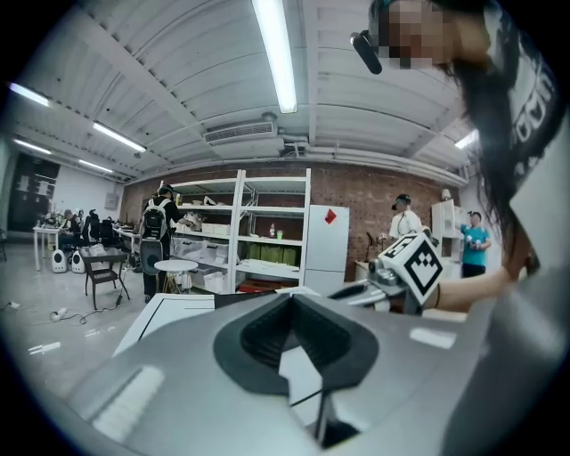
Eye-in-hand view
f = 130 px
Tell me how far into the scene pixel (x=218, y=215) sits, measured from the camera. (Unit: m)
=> 2.51 meters
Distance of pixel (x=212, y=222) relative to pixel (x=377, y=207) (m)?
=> 3.21 meters
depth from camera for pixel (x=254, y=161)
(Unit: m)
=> 2.50 meters
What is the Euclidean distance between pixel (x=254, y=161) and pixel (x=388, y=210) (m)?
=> 2.77 meters
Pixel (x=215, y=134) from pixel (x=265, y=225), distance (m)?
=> 1.83 meters
